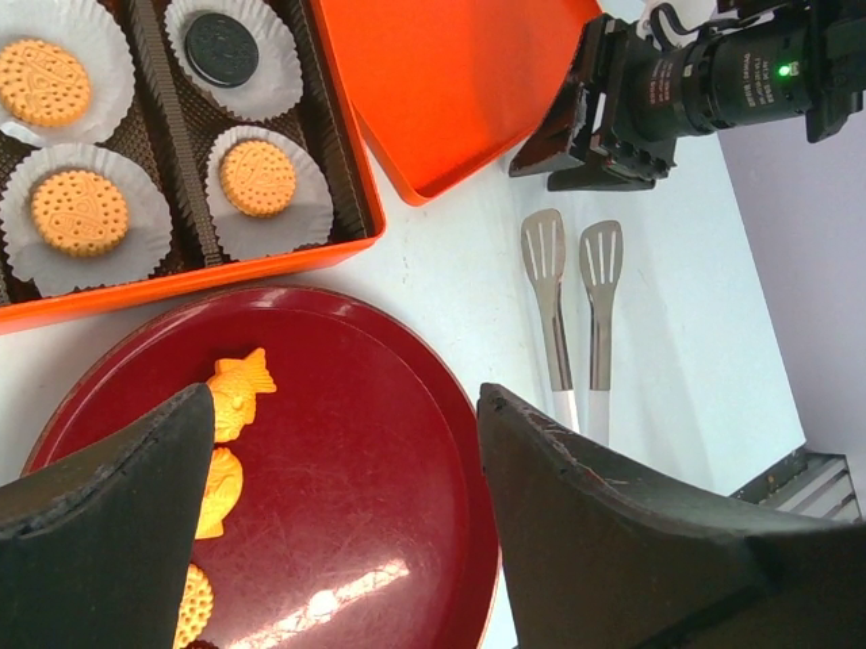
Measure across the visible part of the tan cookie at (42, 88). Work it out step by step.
Actual size ≈ 4.8 cm
Edges: (42, 41), (42, 125)
Size in pixels = 125 − 41 = 84 px
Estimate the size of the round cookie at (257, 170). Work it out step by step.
Actual size ≈ 4.9 cm
Edges: (257, 141), (257, 217)
Size in pixels = 217 − 141 = 76 px
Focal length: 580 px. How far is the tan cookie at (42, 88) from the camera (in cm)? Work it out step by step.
Distance from the camera = focal length × actual size ÷ size in pixels = 580 × 4.8 ÷ 84 = 33.1 cm
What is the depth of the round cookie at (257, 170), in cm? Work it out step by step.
Distance from the camera = focal length × actual size ÷ size in pixels = 580 × 4.9 ÷ 76 = 37.4 cm
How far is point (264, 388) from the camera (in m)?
0.353
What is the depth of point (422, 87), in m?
0.462
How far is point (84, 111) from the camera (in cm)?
32.5
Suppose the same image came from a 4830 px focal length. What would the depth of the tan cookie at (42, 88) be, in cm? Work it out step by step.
Distance from the camera = focal length × actual size ÷ size in pixels = 4830 × 4.8 ÷ 84 = 276.0 cm
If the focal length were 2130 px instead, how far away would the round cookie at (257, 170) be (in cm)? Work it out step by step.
Distance from the camera = focal length × actual size ÷ size in pixels = 2130 × 4.9 ÷ 76 = 137.3 cm
